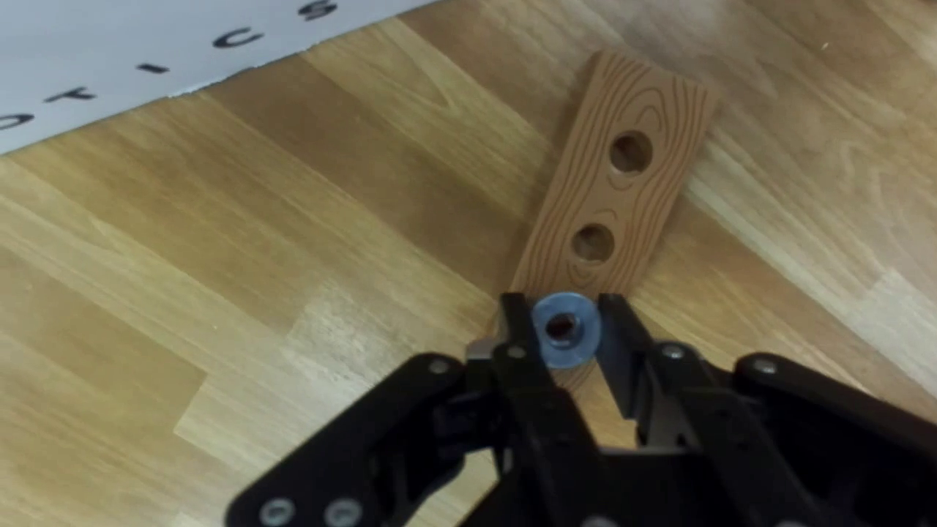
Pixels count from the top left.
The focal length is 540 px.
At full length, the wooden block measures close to 7.4 cm.
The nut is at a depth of 17.1 cm.
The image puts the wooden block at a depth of 17.3 cm.
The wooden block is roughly 4.0 cm across.
